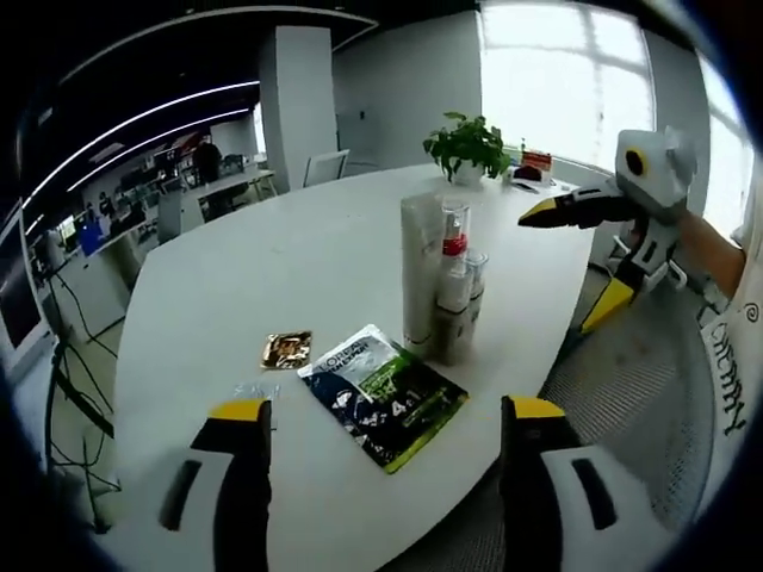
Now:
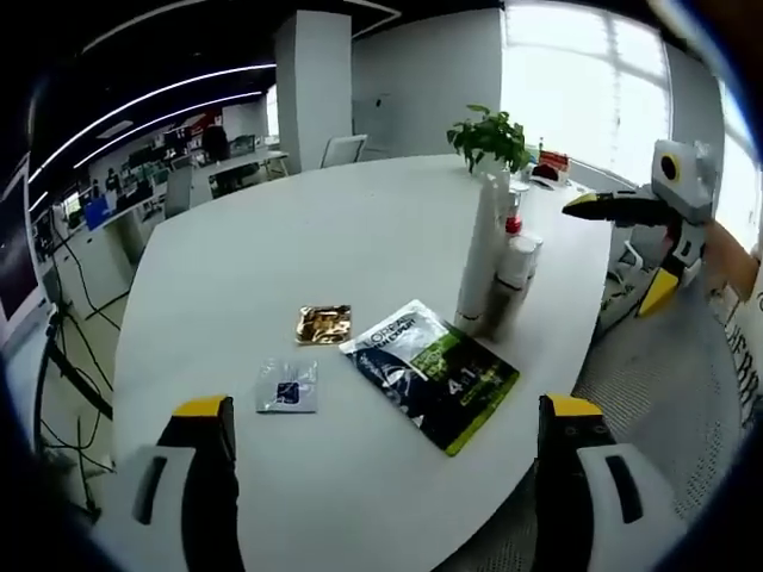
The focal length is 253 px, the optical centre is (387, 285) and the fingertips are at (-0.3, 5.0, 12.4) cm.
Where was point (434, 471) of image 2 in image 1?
[375, 488]
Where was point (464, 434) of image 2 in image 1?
[405, 454]
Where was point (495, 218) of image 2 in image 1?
[424, 245]
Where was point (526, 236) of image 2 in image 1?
[464, 258]
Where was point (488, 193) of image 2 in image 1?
[411, 221]
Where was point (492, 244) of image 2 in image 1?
[426, 271]
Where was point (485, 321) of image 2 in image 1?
[433, 344]
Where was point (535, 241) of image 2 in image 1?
[474, 263]
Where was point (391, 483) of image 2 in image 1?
[336, 496]
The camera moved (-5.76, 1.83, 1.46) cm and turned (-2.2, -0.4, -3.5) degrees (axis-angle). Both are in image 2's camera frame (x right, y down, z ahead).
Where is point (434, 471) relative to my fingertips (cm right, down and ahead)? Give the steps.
In image 1: (375, 488)
Lens distortion: too large to triangulate
Depth ≈ 15.9 cm
Right of the camera ≈ 3.8 cm
Down from the camera ≈ 14.8 cm
From the fingertips = (right, down, depth) − fingertips = (3.8, 14.8, 15.9) − (-0.3, 5.0, 12.4) = (4.1, 9.8, 3.5) cm
If I closed now, would that point be between the fingertips? no
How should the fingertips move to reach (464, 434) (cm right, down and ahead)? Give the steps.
In image 1: (405, 454)
Lens distortion: too large to triangulate
Depth ≈ 18.3 cm
Right of the camera ≈ 6.7 cm
Down from the camera ≈ 12.8 cm
From the fingertips = (right, down, depth) − fingertips = (6.7, 12.8, 18.3) − (-0.3, 5.0, 12.4) = (7.0, 7.8, 5.9) cm
If I closed now, would that point be between the fingertips? no
